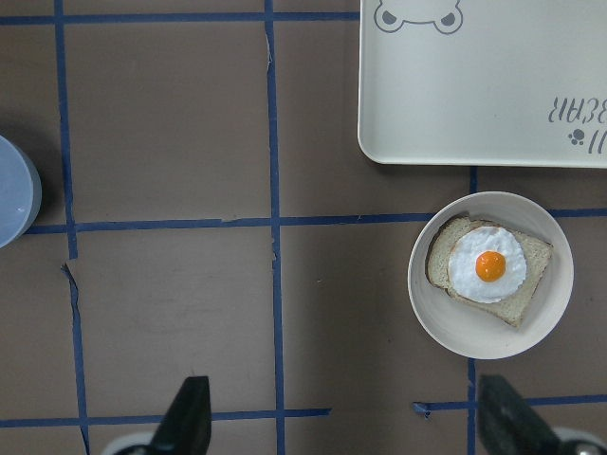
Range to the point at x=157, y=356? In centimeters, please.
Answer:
Roughly 53.3 centimeters.
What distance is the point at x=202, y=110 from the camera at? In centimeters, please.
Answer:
51.6 centimeters, roughly.
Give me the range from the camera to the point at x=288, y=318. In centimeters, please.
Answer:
Roughly 53.6 centimeters from the viewpoint.
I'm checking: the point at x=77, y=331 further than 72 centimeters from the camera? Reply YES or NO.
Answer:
NO.
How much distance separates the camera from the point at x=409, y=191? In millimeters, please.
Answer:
The depth is 531 millimeters.
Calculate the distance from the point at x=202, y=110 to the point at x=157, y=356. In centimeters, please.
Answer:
~30.0 centimeters
